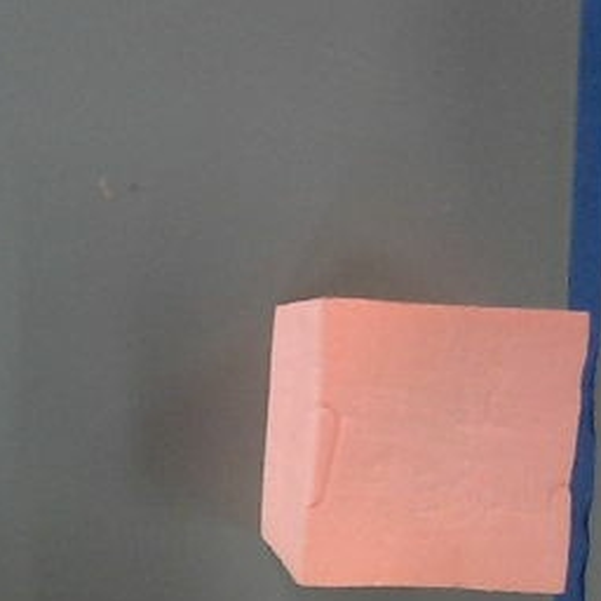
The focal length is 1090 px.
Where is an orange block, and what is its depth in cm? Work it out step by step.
Position in the image: (423, 419)
Endpoints: (416, 586), (431, 307)
Apparent span = √((431 - 416)² + (586 - 307)²) = 279 px
Physical span ≈ 5.5 cm
Distance from the camera = focal length · physical span / apparent span = 1090 · 5.5 / 279 = 21.5 cm
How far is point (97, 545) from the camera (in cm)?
26.3
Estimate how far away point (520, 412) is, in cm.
21.5
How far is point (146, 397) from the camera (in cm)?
26.0
